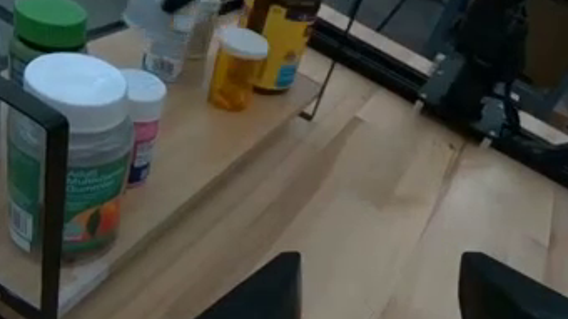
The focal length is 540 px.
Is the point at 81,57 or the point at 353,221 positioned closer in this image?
the point at 81,57

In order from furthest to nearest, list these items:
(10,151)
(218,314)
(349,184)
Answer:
(349,184) → (10,151) → (218,314)

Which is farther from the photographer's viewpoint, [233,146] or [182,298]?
[233,146]

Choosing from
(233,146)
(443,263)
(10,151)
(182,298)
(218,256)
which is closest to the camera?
(10,151)

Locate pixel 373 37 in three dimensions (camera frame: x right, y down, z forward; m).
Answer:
(0.154, -0.207, 0.922)

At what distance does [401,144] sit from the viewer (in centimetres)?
68.0

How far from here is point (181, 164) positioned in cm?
44.7

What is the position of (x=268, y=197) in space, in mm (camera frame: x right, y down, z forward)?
(-14, 37, 519)

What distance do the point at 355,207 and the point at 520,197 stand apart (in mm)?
260

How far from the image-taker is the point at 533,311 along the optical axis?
0.074 meters

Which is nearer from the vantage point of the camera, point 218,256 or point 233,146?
point 218,256

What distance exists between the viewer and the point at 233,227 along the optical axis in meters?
0.474

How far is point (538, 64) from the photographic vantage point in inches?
106.45

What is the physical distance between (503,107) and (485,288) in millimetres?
736

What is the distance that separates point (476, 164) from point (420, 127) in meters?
0.091

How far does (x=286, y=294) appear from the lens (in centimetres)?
8.5

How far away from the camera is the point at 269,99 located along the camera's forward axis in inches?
22.42

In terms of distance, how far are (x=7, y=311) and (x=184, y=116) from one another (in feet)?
0.725

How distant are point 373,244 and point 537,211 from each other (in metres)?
0.274

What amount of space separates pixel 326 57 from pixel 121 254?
51.6 cm

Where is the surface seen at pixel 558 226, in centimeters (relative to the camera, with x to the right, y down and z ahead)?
(34.4, 8.3, 64.2)

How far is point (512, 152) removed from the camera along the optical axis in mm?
746

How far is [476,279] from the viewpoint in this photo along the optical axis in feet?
0.303
